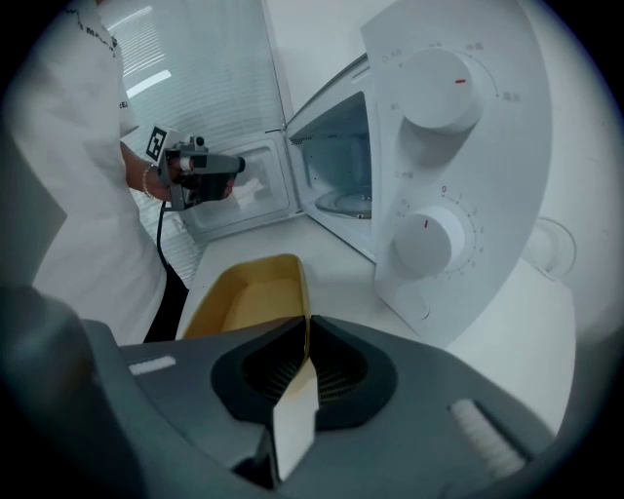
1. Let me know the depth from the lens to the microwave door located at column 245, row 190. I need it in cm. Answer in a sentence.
Measured from the camera, the microwave door located at column 245, row 190 is 37.8 centimeters away.
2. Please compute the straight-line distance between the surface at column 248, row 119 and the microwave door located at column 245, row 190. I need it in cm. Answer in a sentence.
Between the surface at column 248, row 119 and the microwave door located at column 245, row 190, the distance is 33.1 centimeters.
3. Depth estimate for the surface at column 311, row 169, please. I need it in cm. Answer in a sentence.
Seen from the camera, the surface at column 311, row 169 lies at a depth of 40.8 centimeters.
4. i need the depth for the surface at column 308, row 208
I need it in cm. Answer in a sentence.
The range from the camera to the surface at column 308, row 208 is 39.4 centimeters.
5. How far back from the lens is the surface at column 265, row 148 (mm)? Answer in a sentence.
The surface at column 265, row 148 is at a depth of 331 millimeters.
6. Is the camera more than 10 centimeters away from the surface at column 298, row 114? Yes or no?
yes
